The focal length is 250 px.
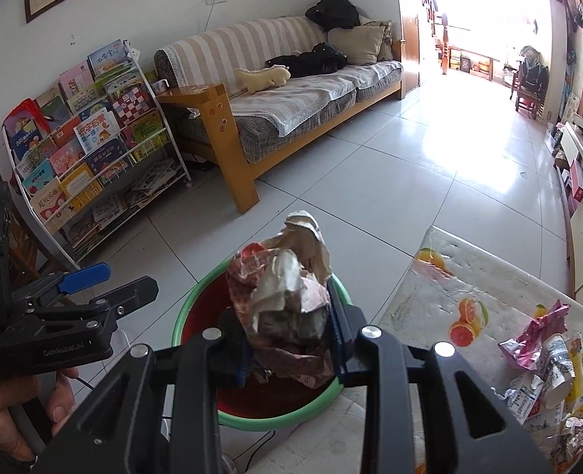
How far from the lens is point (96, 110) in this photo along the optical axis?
826 millimetres

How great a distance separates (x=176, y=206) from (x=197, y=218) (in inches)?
8.83

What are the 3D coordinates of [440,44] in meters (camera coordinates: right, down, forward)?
(2.190, -2.764, 2.251)

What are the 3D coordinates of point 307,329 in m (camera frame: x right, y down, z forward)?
(0.006, 0.034, 0.085)

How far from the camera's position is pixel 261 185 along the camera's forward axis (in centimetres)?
125.8

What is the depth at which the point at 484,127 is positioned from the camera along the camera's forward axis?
142.3 cm

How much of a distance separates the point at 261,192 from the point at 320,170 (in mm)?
335

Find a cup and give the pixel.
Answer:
(549, 370)

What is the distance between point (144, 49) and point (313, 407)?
178.6 cm

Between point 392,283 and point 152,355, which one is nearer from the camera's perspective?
point 152,355

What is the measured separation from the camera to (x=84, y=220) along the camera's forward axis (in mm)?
1122

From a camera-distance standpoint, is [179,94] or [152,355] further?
[179,94]

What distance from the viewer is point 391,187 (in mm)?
1100

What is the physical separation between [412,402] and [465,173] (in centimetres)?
133.4

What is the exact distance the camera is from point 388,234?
92.9cm

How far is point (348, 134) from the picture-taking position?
58.93 inches

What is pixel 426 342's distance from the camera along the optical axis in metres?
0.259

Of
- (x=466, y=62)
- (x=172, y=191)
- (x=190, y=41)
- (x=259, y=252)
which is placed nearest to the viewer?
(x=259, y=252)
